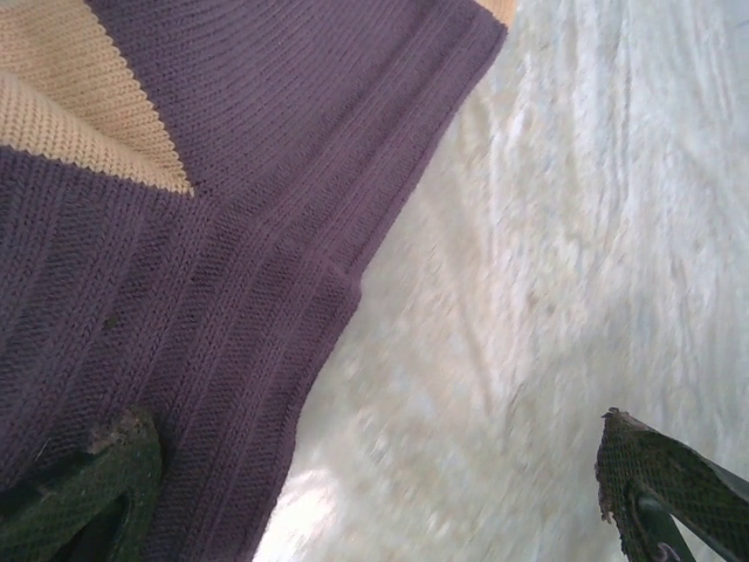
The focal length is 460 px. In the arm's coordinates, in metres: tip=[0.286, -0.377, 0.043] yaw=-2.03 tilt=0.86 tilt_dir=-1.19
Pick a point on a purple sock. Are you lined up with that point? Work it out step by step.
Purple sock: at (176, 269)
Spot straight below the gripper: (303, 420)
Offset right in the picture ≈ -0.036 m
Offset up in the picture ≈ 0.036 m
Picture right, in the arm's axes = (cos(yaw), sin(yaw)) = (cos(-2.03), sin(-2.03)) = (-0.443, -0.896)
Picture up, in the arm's axes = (-sin(yaw), cos(yaw)) = (0.896, -0.443)
Move = offset right × picture right + offset up × picture up = -0.036 × (-0.443, -0.896) + 0.036 × (0.896, -0.443) = (0.048, 0.016) m
New position = tip + move = (0.286, -0.377) + (0.048, 0.016) = (0.334, -0.361) m
Length of the move = √(0.048² + 0.016²) = 0.051 m
Lined up (within 0.02 m)? 0.051 ≥ 0.02, so no
